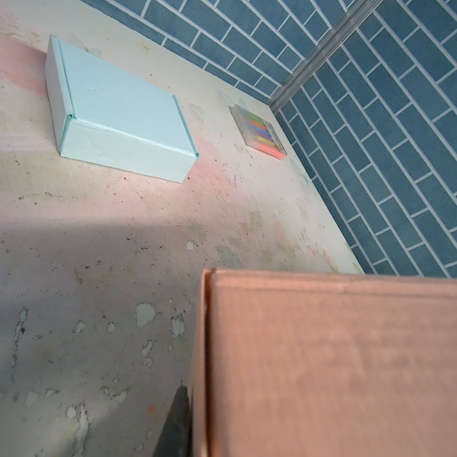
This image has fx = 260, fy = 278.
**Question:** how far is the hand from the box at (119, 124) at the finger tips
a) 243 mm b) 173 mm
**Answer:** a)

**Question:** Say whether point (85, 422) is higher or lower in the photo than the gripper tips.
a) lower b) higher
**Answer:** a)

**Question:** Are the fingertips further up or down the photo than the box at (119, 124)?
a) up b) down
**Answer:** b)

